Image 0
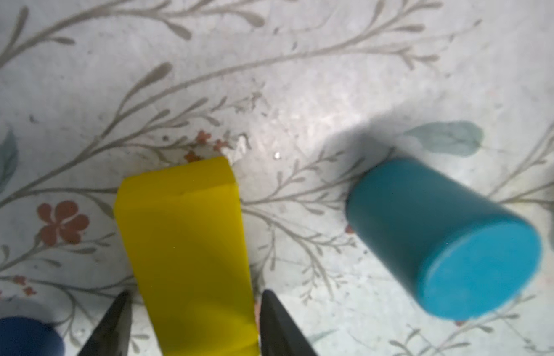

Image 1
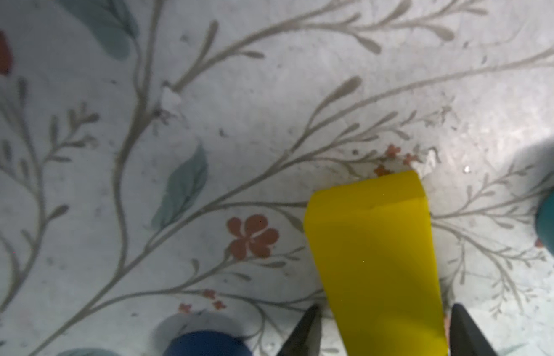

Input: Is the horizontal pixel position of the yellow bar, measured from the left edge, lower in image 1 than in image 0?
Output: no
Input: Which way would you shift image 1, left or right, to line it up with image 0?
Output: left
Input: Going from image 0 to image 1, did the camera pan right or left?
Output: left
